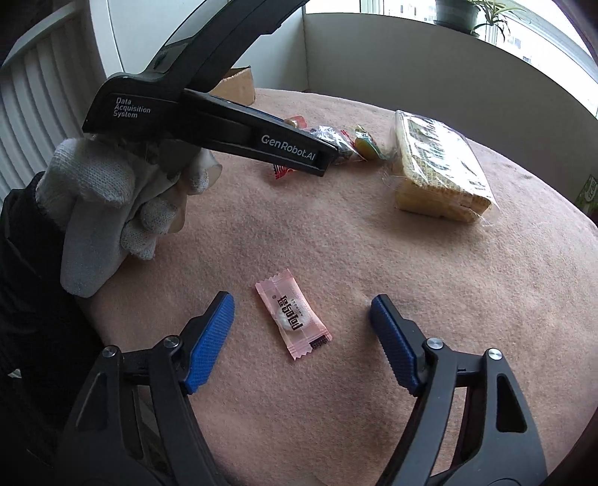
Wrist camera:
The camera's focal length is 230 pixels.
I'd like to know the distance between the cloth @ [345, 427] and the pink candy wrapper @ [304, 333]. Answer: 55 millimetres.
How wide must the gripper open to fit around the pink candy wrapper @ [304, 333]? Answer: 19 millimetres.
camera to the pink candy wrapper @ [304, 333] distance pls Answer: 109 millimetres.
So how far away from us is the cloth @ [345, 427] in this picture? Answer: 79 millimetres.
